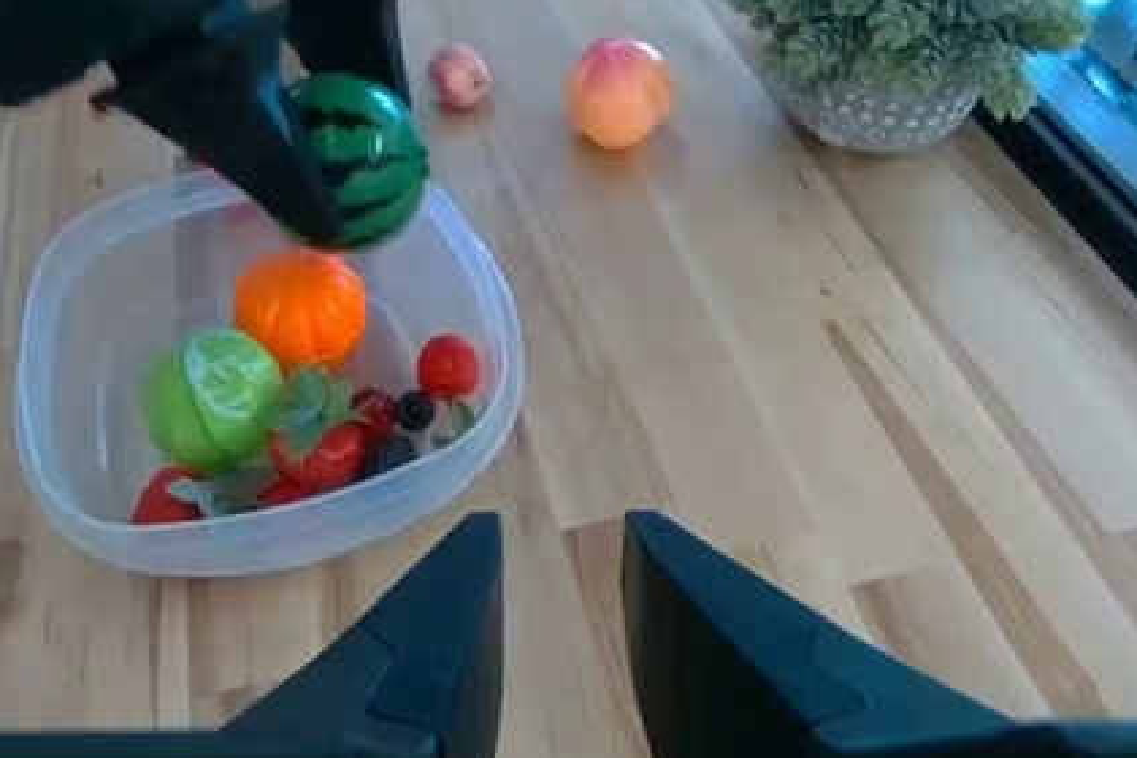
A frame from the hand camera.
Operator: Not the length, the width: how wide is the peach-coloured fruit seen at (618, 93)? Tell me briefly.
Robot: My estimate is 5.1 cm.
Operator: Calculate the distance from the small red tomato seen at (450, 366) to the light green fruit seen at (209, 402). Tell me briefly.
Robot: Estimated: 8.8 cm.
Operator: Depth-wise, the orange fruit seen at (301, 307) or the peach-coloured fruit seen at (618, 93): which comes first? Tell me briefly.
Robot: The orange fruit is closer.
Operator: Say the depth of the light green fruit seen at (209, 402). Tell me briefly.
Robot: 29.2 cm from the camera.
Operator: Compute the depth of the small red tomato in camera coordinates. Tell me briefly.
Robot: About 33.1 cm.
